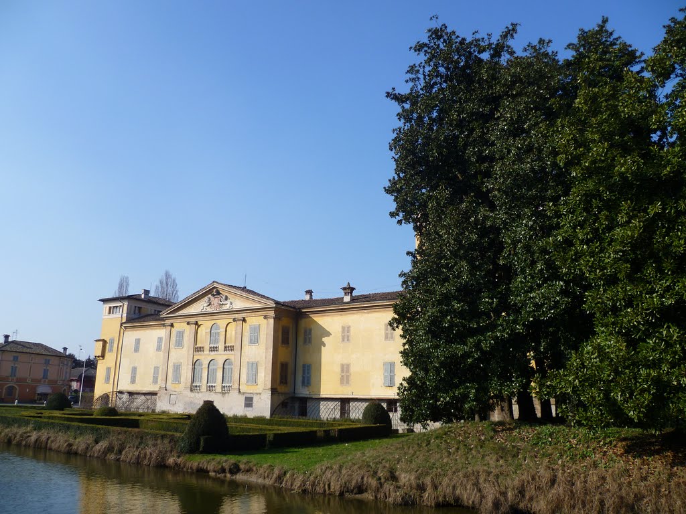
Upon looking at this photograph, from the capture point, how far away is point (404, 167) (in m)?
20.3

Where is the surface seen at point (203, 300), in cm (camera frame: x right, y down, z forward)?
(-1092, 338, 4166)

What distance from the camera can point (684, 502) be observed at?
1159cm

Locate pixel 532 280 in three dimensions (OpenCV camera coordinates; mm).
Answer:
(5458, 683, 15312)

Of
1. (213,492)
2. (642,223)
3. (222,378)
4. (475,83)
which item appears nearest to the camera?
(642,223)

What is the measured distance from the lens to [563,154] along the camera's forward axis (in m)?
14.2

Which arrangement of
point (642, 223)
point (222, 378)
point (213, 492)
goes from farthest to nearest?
point (222, 378)
point (213, 492)
point (642, 223)

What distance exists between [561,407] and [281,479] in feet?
28.0

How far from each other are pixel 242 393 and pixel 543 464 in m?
26.3

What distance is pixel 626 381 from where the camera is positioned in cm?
1170

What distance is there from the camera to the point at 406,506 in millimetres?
14344

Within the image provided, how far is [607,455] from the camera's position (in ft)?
46.7

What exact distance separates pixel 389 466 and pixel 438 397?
9.16ft

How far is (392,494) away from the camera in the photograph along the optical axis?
48.0 feet

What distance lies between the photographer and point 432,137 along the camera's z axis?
64.0 feet

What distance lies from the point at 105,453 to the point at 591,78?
21991mm

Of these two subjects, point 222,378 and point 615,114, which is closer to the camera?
point 615,114

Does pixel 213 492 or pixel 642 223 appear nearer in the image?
pixel 642 223

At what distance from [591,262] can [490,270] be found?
530 centimetres

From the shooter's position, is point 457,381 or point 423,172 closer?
point 457,381

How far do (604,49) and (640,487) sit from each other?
12.7 metres

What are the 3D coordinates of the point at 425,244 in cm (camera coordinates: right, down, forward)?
(300, -45, 1950)

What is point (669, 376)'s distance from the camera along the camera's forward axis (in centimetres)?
1101
